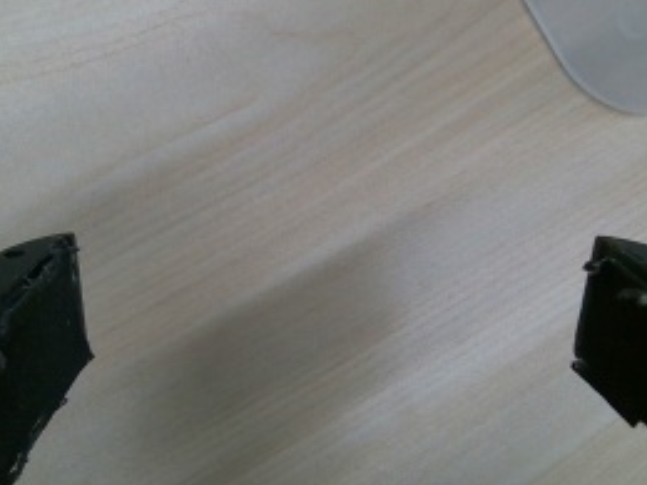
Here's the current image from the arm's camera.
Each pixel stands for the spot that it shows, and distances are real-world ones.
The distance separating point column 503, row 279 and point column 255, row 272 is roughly 68 mm.
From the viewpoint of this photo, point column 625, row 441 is 156 mm away.
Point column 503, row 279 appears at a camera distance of 153 mm.
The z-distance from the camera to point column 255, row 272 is 139 mm.
